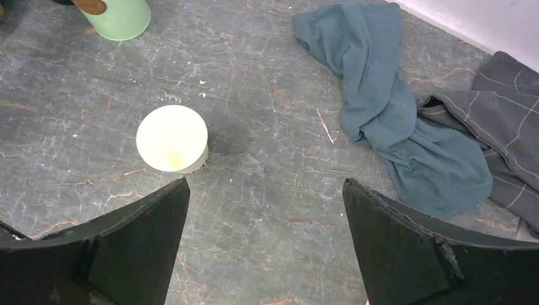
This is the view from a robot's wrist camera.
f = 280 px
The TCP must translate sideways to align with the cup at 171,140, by 12.2 cm left.
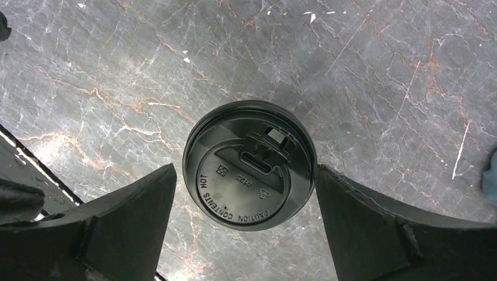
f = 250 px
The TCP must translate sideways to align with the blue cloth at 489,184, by 26.4 cm right.
